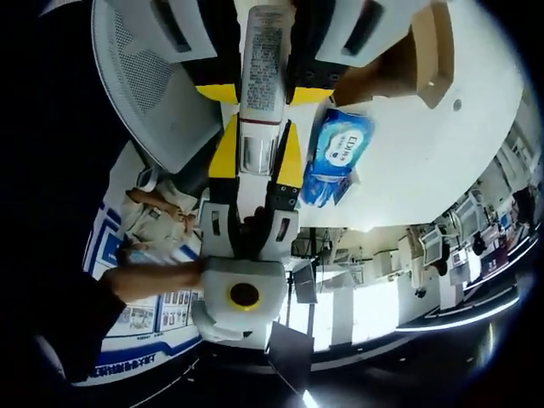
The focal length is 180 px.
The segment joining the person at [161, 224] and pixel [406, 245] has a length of 3956 millimetres.
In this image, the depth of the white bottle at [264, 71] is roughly 85 millimetres.
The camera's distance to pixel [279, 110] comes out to 104 millimetres.
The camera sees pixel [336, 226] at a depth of 739 millimetres.
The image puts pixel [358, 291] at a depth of 3352 millimetres.
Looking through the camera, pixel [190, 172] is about 913 millimetres away.
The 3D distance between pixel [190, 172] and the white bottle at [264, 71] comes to 918 millimetres.
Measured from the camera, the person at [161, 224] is 1001 millimetres away.
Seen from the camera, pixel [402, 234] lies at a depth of 2628 millimetres.
